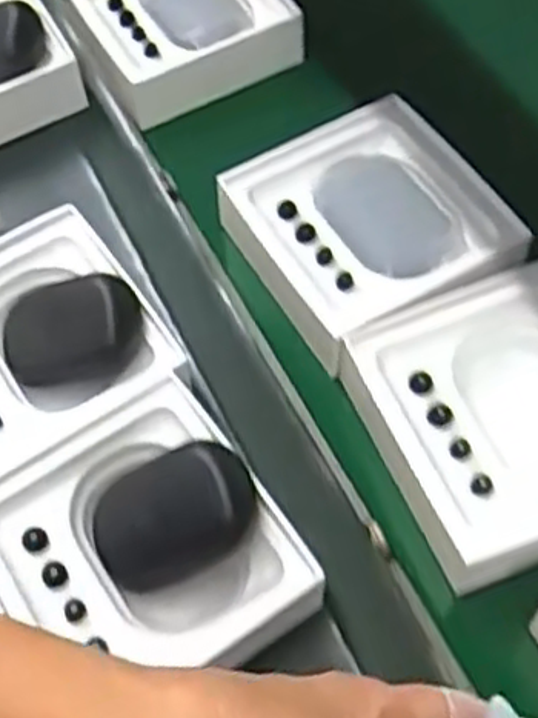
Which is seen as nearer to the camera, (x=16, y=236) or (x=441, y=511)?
(x=441, y=511)

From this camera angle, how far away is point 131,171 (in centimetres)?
66.0

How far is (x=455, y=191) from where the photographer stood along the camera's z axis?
0.595m

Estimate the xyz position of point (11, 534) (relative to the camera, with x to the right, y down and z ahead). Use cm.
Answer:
(-13.0, 8.8, 48.8)

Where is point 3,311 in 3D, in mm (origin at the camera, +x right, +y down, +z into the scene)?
(-156, -28, 556)

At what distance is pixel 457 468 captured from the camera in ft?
1.668

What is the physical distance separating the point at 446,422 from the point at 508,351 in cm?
5.7

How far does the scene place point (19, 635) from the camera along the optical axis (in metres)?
0.314

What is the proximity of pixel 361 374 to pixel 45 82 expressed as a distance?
301 millimetres

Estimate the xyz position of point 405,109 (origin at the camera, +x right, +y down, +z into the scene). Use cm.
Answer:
(9.1, -16.8, 64.4)

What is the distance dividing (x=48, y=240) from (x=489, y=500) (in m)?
0.288

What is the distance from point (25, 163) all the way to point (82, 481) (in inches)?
10.89

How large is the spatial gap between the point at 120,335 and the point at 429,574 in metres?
0.213

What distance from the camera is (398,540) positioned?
1.870ft

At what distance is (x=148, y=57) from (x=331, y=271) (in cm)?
22.4

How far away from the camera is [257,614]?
1.519ft

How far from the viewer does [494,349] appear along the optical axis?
540 millimetres

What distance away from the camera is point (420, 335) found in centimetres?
53.9

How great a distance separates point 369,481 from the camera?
1.919ft

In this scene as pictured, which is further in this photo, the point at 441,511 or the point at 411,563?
the point at 411,563
